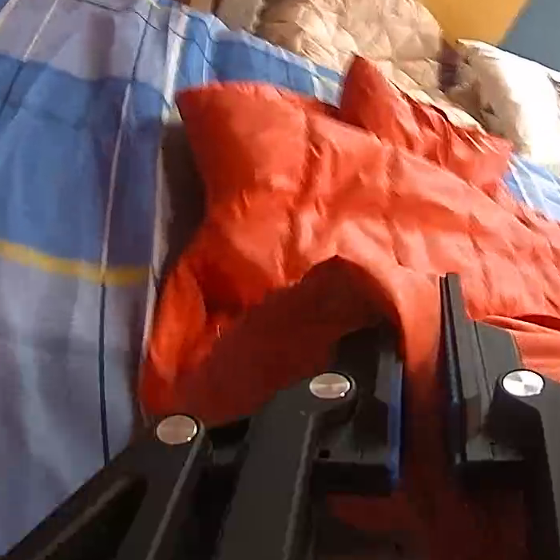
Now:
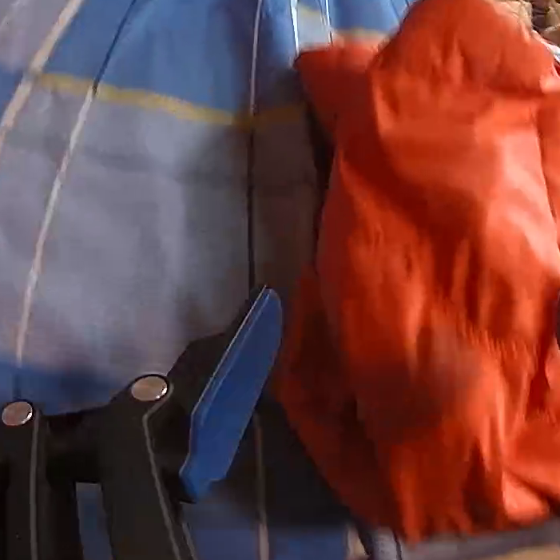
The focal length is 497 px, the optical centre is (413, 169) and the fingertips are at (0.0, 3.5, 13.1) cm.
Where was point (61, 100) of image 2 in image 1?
out of view
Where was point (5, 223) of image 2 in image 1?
out of view
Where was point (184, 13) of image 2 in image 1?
[47, 135]
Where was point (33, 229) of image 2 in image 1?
out of view
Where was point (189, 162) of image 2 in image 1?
[44, 325]
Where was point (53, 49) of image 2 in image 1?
out of view
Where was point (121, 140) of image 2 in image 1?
out of view
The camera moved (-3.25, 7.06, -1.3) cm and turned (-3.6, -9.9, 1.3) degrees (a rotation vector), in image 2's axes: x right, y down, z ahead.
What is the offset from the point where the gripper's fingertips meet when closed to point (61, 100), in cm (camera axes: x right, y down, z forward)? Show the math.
Same point in image 1: out of view, so can't triangulate
Depth ≈ 20.6 cm
Right of the camera ≈ -18.1 cm
Down from the camera ≈ -3.6 cm
From the fingertips = (right, down, depth) − fingertips = (-18.1, -3.6, 20.6) − (0.0, 3.5, 13.1) = (-18.1, -7.1, 7.5) cm
Between the fingers? no
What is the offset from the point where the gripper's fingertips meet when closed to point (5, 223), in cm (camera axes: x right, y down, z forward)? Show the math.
Same point in image 1: out of view, so can't triangulate
Depth ≈ 15.2 cm
Right of the camera ≈ -16.8 cm
Down from the camera ≈ 2.2 cm
From the fingertips = (right, down, depth) − fingertips = (-16.8, 2.2, 15.2) − (0.0, 3.5, 13.1) = (-16.8, -1.3, 2.1) cm
Between the fingers? no
